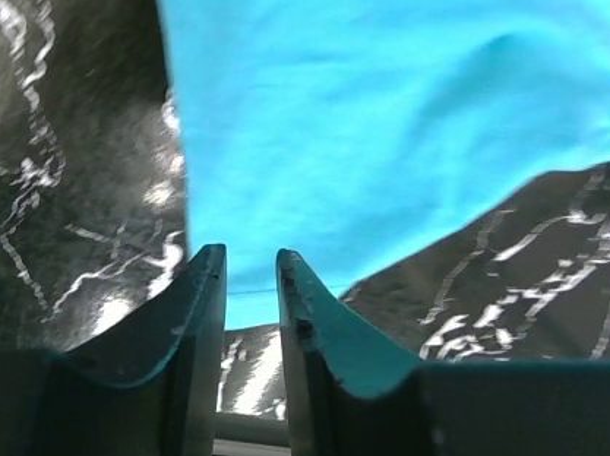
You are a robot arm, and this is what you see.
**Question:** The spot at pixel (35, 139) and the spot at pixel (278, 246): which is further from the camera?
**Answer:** The spot at pixel (278, 246).

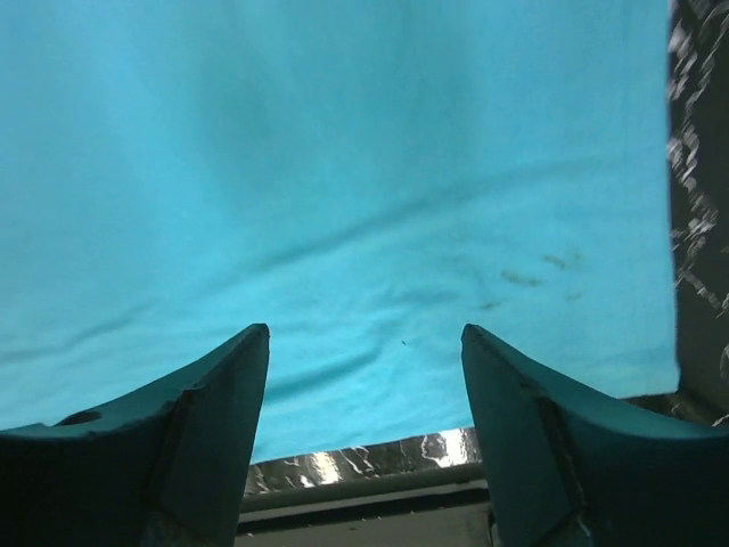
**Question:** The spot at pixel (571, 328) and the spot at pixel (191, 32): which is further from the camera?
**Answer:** The spot at pixel (571, 328).

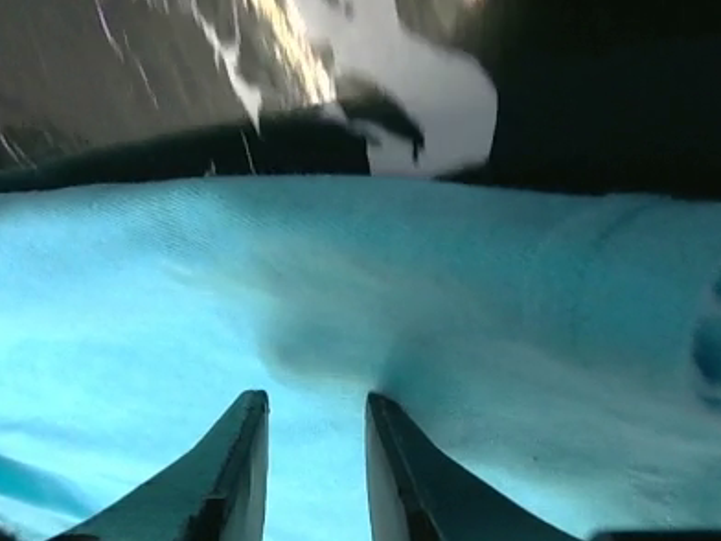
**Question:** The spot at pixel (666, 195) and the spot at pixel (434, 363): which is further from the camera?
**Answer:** The spot at pixel (434, 363).

